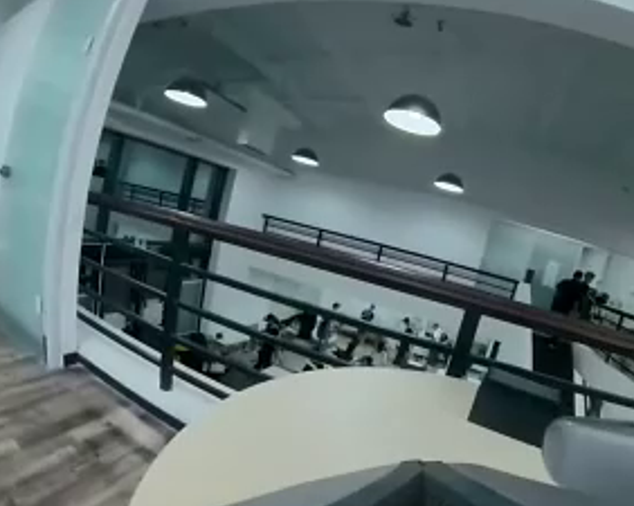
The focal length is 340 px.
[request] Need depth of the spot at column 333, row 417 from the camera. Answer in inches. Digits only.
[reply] 22.8
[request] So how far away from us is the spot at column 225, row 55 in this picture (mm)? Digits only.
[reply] 4937
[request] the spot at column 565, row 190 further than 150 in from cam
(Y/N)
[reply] Y
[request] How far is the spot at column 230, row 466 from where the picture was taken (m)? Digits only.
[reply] 0.418
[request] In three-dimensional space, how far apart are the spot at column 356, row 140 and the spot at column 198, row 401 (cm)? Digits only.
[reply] 586.8
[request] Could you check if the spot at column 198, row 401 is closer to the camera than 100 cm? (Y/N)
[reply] N
